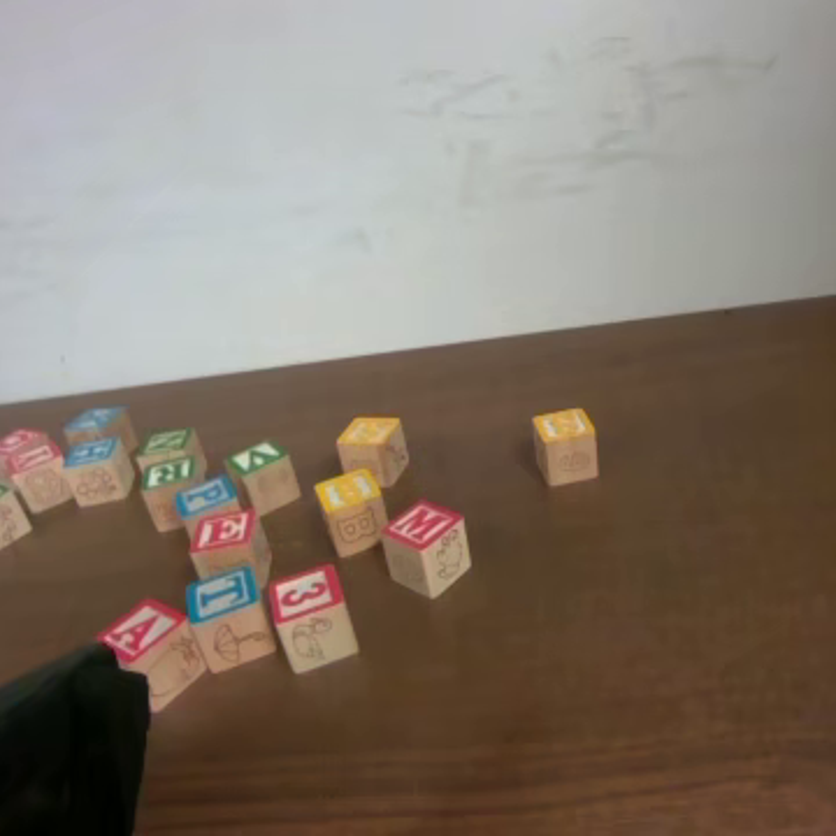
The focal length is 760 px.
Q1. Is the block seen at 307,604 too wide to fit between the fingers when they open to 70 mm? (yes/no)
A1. No

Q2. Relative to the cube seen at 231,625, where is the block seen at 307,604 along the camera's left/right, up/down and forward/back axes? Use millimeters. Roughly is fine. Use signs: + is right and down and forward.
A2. 34, -10, -2

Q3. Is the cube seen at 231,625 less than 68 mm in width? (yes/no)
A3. Yes

